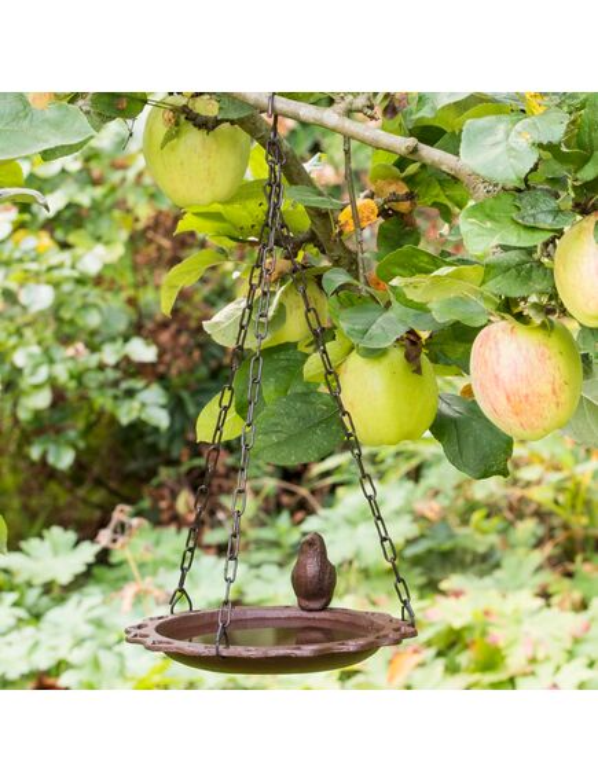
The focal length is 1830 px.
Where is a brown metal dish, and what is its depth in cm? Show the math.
Pixel: (271, 639)
Endpoints: (128, 639), (414, 634)
Size in pixels = √((414 - 128)² + (639 - 634)²) = 286 px
Physical size ≈ 22.1 cm
Distance = focal length × physical size / size in pixels = 1830 × 22.1 / 286 = 141.4 cm
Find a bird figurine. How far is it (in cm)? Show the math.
Pixel: (314, 575)
Endpoints: (312, 532), (314, 610)
Size in pixels = √((314 - 312)² + (610 - 532)²) = 78 px
Physical size ≈ 6.3 cm
Distance = focal length × physical size / size in pixels = 1830 × 6.3 / 78 = 147.8 cm
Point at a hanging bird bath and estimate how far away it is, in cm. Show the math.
Pixel: (311, 571)
Endpoints: (270, 109), (274, 669)
Size in pixels = √((274 - 270)² + (669 - 109)²) = 560 px
Physical size ≈ 44.5 cm
Distance = focal length × physical size / size in pixels = 1830 × 44.5 / 560 = 145.4 cm
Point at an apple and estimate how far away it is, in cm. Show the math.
Pixel: (527, 377)
Endpoints: (502, 320), (550, 430)
Size in pixels = √((550 - 502)² + (430 - 320)²) = 120 px
Physical size ≈ 8.4 cm
Distance = focal length × physical size / size in pixels = 1830 × 8.4 / 120 = 128.1 cm
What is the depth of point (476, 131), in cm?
122.3
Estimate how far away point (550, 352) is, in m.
1.277
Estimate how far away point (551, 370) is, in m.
1.275
